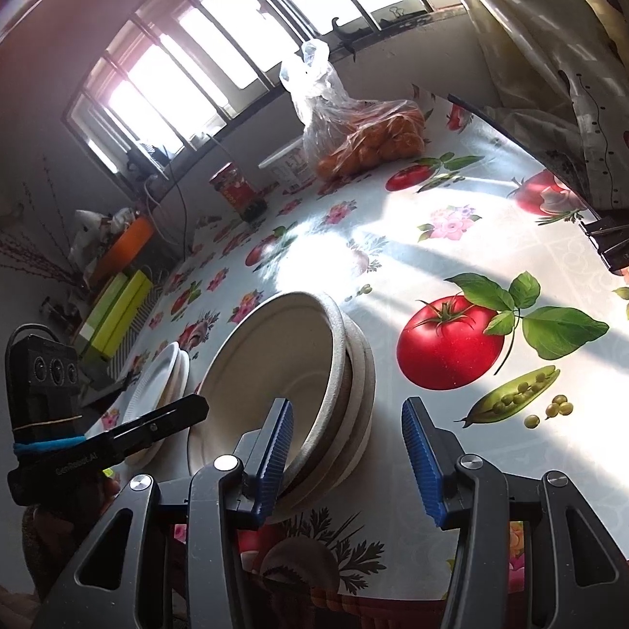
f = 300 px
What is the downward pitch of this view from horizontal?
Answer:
About 34 deg.
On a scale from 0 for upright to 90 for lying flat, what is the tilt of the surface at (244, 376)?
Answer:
About 41 deg.
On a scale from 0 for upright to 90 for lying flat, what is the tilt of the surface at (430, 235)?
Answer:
About 90 deg.
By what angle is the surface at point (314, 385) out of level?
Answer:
About 22 deg.
